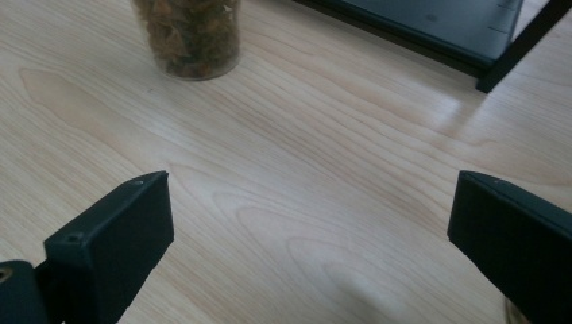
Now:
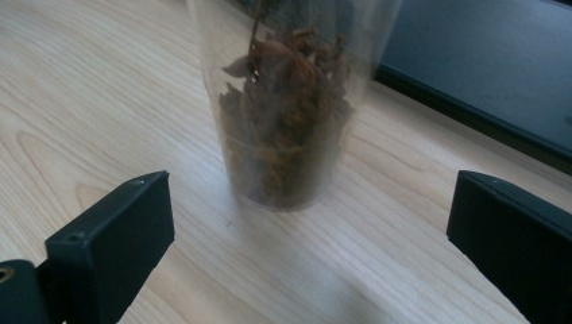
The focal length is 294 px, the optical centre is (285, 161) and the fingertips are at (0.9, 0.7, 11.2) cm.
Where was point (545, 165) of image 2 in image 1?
[415, 53]
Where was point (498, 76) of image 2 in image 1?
out of view
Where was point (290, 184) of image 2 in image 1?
[199, 48]
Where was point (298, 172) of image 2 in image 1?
[208, 33]
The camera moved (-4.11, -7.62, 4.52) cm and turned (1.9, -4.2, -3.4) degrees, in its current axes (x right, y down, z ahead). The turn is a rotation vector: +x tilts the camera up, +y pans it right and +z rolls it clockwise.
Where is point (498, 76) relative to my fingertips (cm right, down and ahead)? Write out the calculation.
In image 1: out of view, so can't triangulate
Depth by eye ≈ 20.8 cm
Right of the camera ≈ 15.2 cm
Down from the camera ≈ -6.1 cm
Offset = (right, down, depth) - fingertips = (15.2, -6.1, 20.8) - (0.9, 0.7, 11.2) = (14.3, -6.8, 9.6) cm
If I closed now, would that point be between the fingertips? no
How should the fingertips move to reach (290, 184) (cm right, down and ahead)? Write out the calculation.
In image 1: (199, 48)
Lens distortion: small
Without the rotation = (199, 48) rotated by (-1.9, 4.2, 3.4) degrees = (229, 57)
Disparity in y = 57 - 184 = -127 px
Pixels from centre = 57 - 161 = -104 px
Depth = (focal length × move down - pixels from centre × move ahead) / disparity = (294 × (-7.62) - (-104) × 4.52) / (-127) = (-2240.28 - (-470.08)) / (-127) = -1770.2 / (-127) = 13.9 cm
Right of the camera = (x - centre x) × depth / focal length = (290 - 285) × 13.9 / 294 = 0.2 cm
Down from the camera = (y - centre y) × depth / focal length = (184 - 161) × 13.9 / 294 = 1.1 cm
Offset = (right, down, depth) - fingertips = (0.2, 1.1, 13.9) - (0.9, 0.7, 11.2) = (-0.7, 0.4, 2.7) cm
If I closed now, would that point be between the fingertips? no
